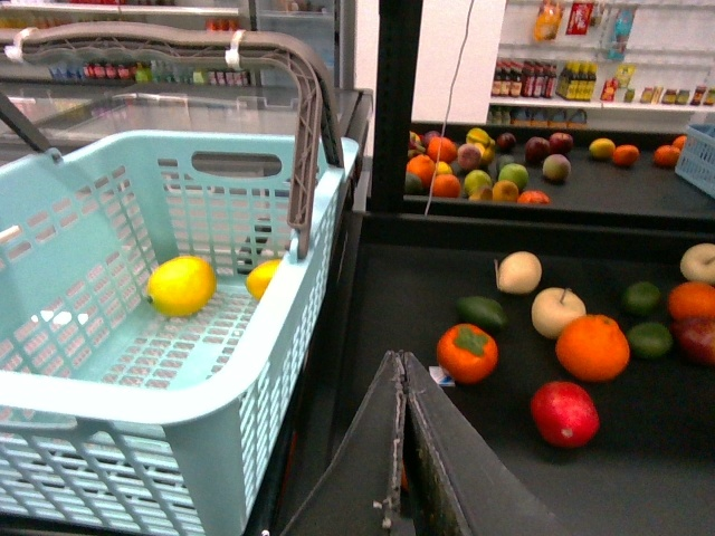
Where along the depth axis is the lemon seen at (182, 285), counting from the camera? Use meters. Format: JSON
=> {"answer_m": 0.492}
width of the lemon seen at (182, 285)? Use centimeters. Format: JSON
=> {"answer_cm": 7.3}
